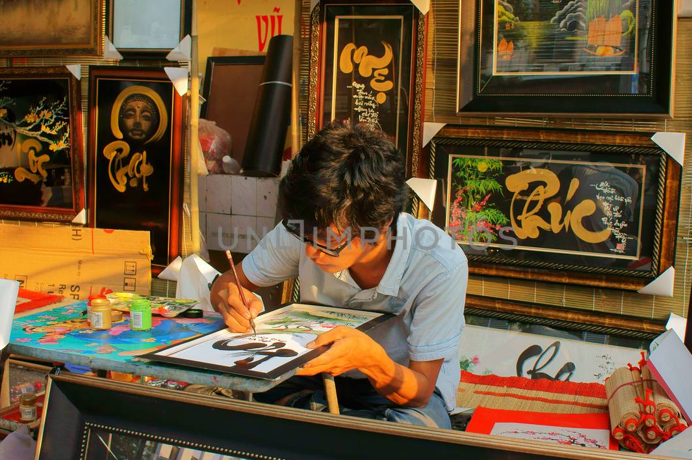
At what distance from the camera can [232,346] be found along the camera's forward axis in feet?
5.43

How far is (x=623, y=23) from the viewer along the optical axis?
2923 mm

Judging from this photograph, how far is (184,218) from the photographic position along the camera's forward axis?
3.90m

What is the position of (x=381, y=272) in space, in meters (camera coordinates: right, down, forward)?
(0.10, 0.12, 1.98)

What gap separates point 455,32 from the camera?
10.6 feet

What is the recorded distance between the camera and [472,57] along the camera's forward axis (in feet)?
10.4

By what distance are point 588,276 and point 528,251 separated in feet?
0.96

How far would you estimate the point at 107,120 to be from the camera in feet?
13.4

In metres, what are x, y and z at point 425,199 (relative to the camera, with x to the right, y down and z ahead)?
(0.39, -0.15, 3.32)

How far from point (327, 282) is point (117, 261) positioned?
240cm

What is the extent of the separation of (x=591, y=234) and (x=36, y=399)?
7.72 ft

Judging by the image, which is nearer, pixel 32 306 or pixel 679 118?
pixel 32 306

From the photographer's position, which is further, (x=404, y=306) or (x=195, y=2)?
(x=195, y=2)

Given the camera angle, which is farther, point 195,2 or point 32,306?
point 195,2

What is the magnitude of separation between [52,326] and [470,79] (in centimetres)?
215

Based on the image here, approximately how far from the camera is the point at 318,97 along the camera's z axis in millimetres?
3427

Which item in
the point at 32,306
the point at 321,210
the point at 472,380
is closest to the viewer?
the point at 321,210

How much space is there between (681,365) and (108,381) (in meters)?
1.64

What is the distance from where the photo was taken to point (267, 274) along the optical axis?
2175 mm

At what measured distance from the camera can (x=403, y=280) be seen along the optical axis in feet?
6.24

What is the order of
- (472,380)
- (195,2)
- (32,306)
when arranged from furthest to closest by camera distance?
(195,2) → (472,380) → (32,306)

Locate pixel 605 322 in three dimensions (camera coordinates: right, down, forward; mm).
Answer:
(1195, 425, 3097)

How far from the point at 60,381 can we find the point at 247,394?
84 centimetres
